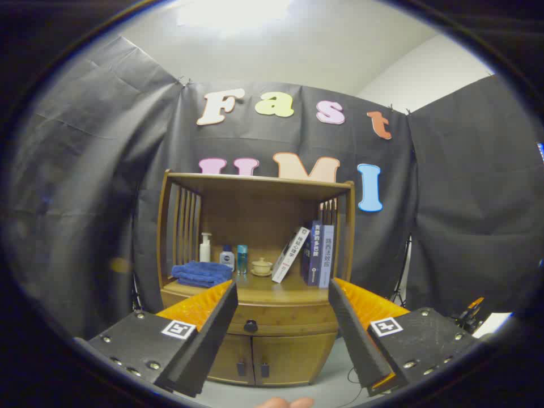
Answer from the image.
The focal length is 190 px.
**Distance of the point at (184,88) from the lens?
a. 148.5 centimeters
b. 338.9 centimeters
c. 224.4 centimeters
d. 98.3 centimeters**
d.

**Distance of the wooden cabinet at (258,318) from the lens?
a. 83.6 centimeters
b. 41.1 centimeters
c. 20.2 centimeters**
b.

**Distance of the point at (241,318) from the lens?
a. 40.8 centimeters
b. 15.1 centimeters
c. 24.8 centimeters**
a.

